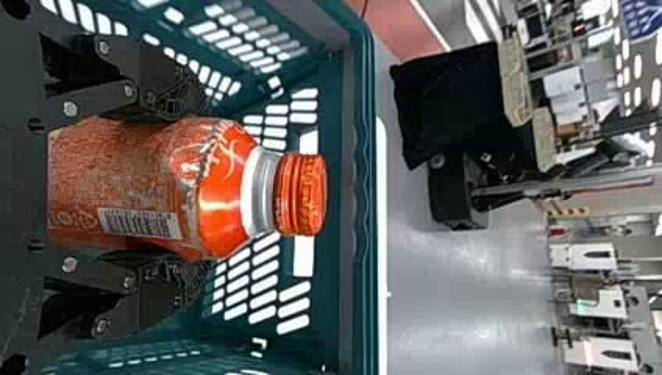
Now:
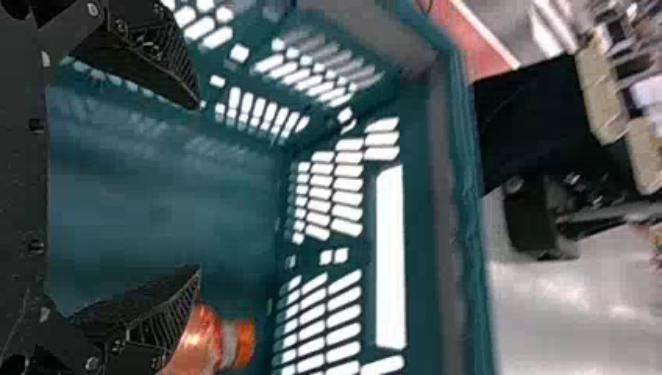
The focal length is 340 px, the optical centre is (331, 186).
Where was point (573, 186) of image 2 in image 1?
[487, 163]
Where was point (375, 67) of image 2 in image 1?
[299, 42]
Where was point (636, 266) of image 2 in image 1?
[532, 235]
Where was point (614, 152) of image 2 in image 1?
[521, 135]
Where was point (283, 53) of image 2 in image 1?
[215, 21]
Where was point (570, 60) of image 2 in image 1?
[492, 48]
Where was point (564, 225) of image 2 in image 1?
[477, 198]
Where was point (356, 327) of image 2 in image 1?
[276, 263]
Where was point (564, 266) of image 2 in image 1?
[474, 234]
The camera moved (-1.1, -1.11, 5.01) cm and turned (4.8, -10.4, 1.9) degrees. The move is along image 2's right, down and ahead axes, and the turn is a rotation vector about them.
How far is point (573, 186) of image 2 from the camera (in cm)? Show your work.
Same point in image 1: (487, 163)
Lens distortion: small
Corrected for the turn = (487, 163) rotated by (-4.8, 10.4, -1.9) degrees = (568, 184)
Disparity in x = 568 - 573 = -5 px, too small to triangulate
Estimated depth ≈ 224.8 cm
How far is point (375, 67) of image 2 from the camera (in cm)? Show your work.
Same point in image 1: (299, 42)
Lens distortion: small
Corrected for the turn = (299, 42) rotated by (-4.8, 10.4, -1.9) degrees = (357, 75)
Disparity in x = 357 - 375 = -18 px
Pixels from centre = 357 - 331 = 26 px
Depth = (focal length * move right - pixels from centre * move ahead) / disparity = (340 * (-1.1) - 26 * 5.01) / (-18) = (-374 - 130.26) / (-18) = -504.26 / (-18) = 28.0 cm
